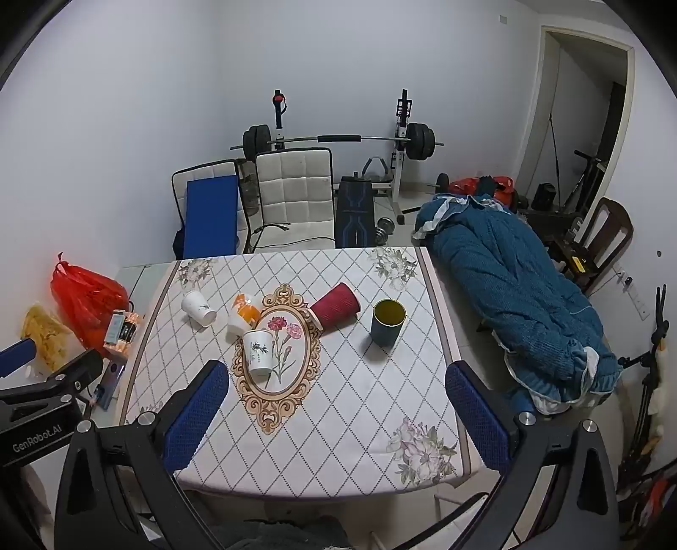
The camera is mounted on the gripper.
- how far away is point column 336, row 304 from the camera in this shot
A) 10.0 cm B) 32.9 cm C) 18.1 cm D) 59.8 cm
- D) 59.8 cm
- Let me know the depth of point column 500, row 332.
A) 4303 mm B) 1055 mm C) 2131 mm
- B) 1055 mm
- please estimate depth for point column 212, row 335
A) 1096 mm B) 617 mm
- B) 617 mm
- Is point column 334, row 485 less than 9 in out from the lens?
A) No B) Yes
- A) No
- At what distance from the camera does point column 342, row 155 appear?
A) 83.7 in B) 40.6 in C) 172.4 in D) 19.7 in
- A) 83.7 in
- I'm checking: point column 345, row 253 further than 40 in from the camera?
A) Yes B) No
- B) No
